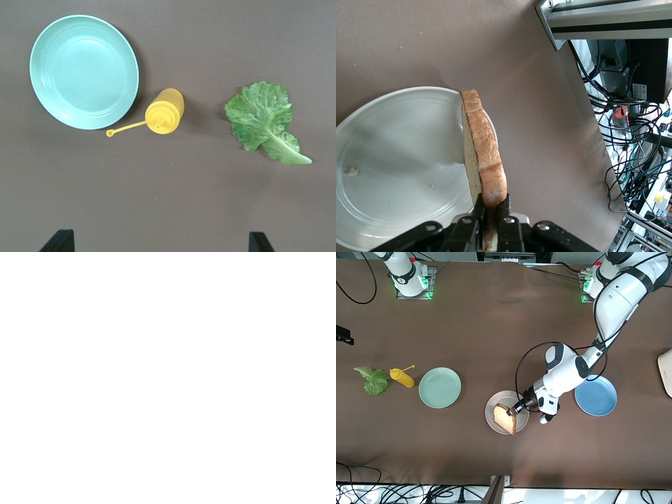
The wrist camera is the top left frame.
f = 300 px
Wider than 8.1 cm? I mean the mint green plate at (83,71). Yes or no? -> Yes
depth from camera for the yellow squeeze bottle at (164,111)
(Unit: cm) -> 40.2 cm
